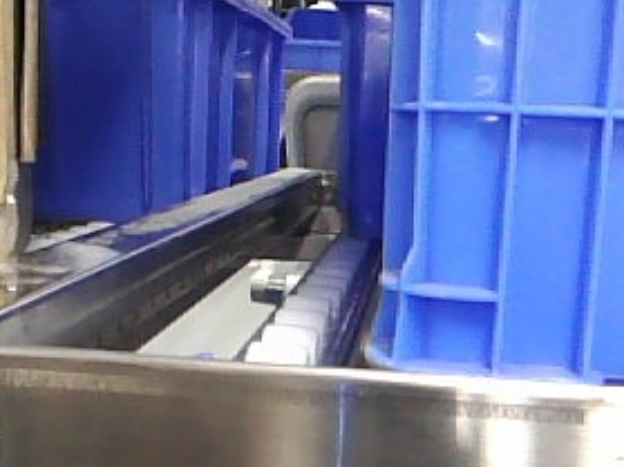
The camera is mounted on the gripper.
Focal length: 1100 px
- Report the depth value at the point at <48, 407>. Measure in cm.
- The estimated depth of the point at <48, 407> from the camera is 26.6 cm.
- How far is the point at <256, 119> from where the picture was taken, in cm?
- From the lens, the point at <256, 119> is about 98.4 cm away.
- How far is the point at <363, 452> from where the picture was taken, in cm?
- Seen from the camera, the point at <363, 452> lies at a depth of 27.0 cm.
- Say which is nearer to the lens: the point at <325, 423> or the point at <450, 148>.
- Of the point at <325, 423> and the point at <450, 148>, nearest the camera position is the point at <325, 423>.
- Estimate how far from the lens the point at <452, 403> is. Measure in cm.
- From the viewpoint of this photo, the point at <452, 403> is 27.0 cm away.
- From the camera, how far is the point at <466, 389>, in cm?
- Relative to the camera, the point at <466, 389> sits at a depth of 26.3 cm.
